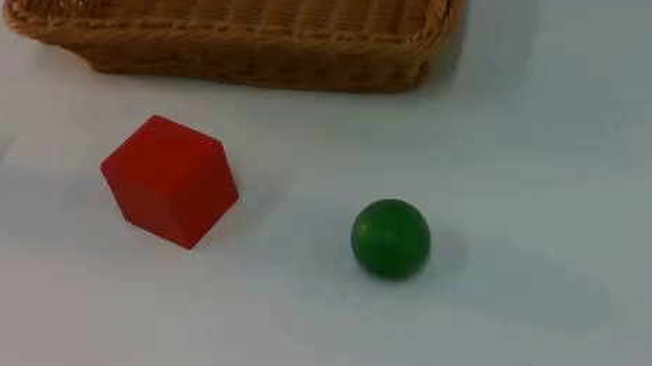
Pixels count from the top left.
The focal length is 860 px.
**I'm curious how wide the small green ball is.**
About 1.7 inches.

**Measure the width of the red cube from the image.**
About 2.6 inches.

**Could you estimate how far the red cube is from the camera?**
About 18.5 inches.

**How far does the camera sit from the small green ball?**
About 18.2 inches.

